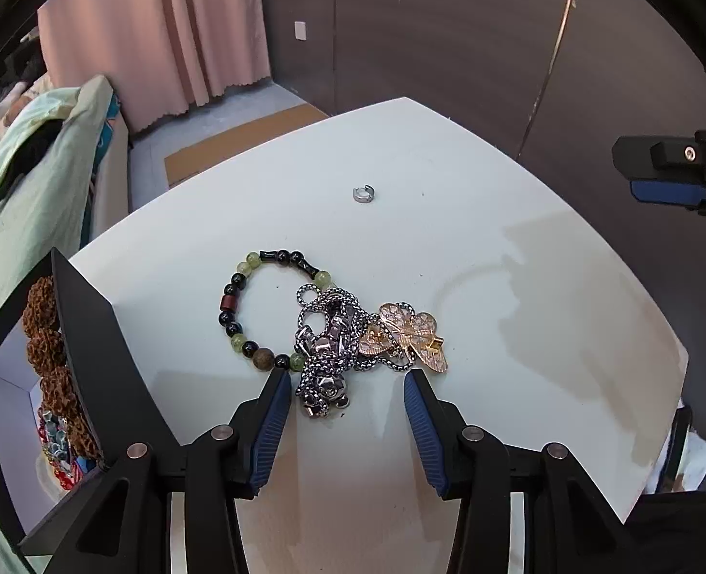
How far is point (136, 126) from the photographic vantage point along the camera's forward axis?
1016 millimetres

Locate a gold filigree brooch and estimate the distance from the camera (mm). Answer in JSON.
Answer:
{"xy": [409, 333], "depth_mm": 133}

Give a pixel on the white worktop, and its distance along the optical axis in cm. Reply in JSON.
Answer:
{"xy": [537, 301], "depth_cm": 14.4}

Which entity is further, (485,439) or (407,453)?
(407,453)

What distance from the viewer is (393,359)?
0.418 feet

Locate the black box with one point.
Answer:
(87,350)

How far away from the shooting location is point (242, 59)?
1077 mm

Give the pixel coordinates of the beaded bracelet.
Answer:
[247,301]

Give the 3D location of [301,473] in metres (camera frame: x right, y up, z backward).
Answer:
(-0.020, -0.075, -0.102)

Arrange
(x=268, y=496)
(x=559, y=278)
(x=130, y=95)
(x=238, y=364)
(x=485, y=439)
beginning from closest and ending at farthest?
(x=485, y=439) < (x=268, y=496) < (x=238, y=364) < (x=559, y=278) < (x=130, y=95)

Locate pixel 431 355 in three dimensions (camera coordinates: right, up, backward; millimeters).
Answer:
(35, -30, -126)

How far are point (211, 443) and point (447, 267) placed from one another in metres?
0.137

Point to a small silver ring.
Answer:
(364, 195)

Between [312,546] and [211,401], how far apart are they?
78 mm

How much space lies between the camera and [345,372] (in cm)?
12.5

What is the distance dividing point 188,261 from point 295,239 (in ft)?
0.214

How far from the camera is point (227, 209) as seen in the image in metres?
0.176

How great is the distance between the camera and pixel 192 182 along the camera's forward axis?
0.193 metres

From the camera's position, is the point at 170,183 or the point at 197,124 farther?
the point at 197,124

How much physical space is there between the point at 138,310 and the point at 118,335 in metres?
0.020

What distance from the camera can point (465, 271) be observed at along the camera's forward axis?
15.4cm

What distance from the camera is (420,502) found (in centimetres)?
9.6

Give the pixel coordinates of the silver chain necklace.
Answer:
(327, 350)
